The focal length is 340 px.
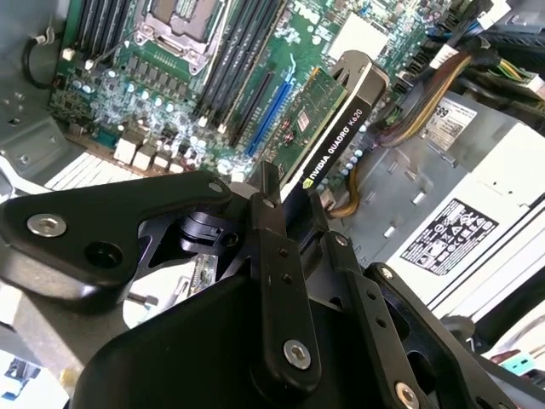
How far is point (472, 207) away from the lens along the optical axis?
25.7cm

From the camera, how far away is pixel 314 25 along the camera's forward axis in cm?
32.0

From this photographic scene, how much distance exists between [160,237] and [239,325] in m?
0.040

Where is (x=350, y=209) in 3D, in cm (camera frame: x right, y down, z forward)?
(8.1, 0.5, 34.6)

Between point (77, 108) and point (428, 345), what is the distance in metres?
0.384

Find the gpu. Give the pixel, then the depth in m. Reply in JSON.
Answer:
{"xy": [328, 141], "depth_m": 0.144}

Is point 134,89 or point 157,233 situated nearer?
point 157,233

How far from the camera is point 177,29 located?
314mm

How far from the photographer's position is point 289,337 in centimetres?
6.6

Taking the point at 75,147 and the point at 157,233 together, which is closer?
the point at 157,233

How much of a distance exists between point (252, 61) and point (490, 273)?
0.471 m

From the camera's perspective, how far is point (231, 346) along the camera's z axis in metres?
0.067

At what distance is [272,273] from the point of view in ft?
0.268

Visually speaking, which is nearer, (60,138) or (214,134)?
(60,138)

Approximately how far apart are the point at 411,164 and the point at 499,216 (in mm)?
82

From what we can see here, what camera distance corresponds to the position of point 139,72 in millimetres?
334

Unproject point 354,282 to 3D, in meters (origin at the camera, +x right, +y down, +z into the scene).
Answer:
(0.023, 0.022, 0.094)

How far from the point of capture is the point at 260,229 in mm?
97
